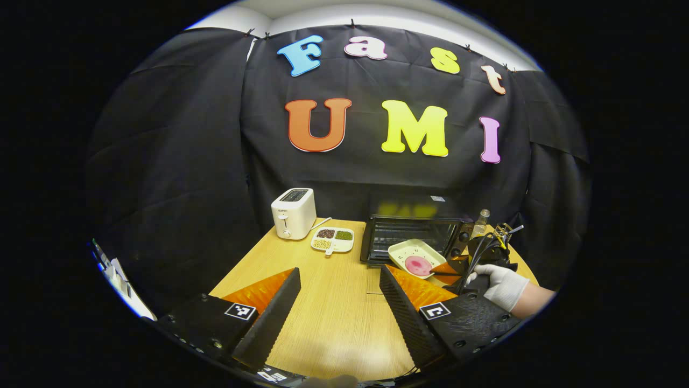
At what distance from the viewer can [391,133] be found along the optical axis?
696 mm

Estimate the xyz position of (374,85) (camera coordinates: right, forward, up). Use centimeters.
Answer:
(14.7, 61.8, 58.0)

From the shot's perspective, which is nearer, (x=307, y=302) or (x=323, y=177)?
(x=307, y=302)

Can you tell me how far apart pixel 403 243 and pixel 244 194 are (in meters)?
0.735

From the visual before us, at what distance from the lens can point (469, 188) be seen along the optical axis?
2.360 ft

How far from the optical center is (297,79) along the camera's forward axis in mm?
610

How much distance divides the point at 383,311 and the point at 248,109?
3.348 feet

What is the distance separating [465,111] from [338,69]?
677 millimetres

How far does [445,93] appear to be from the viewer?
589mm

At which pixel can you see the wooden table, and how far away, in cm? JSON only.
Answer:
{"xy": [334, 318], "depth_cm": 30.0}

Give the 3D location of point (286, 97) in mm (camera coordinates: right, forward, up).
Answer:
(-262, 644, 535)

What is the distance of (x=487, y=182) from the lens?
2.266ft

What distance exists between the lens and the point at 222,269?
0.653m

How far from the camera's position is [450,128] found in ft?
2.143

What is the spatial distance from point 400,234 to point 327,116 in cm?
63.0

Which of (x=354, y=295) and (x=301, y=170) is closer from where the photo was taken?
(x=354, y=295)

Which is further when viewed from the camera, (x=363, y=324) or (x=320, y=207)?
(x=320, y=207)

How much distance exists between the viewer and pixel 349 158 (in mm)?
742
